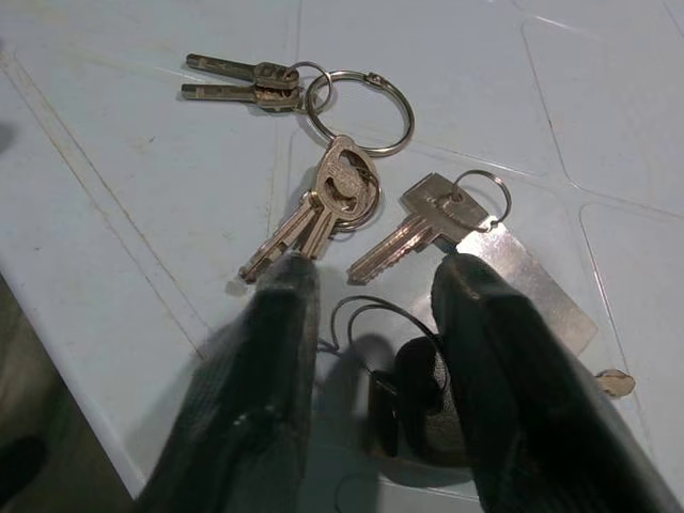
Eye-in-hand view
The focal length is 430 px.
**need distance the small dark fob at [412, 401] to the flat silvery tag at [529, 282]
Tell me briefly.**
approx 0.060 m

**From the viewpoint of this shot, is the single key at [412, 229] under 0.06 m away? (yes/no)**
No

**Which is closer to the camera if you compare the small dark fob at [412, 401] and the flat silvery tag at [529, 282]? Answer in a sentence.**
The closer one is the small dark fob.

**Please tell me the depth of the spot at pixel [206, 187] as seen from the camera. Answer in a sentence.**
Its depth is about 0.133 m.

**Guess how far the spot at pixel [382, 361] is from the lens. Tell me briefly.**
0.119 m from the camera.

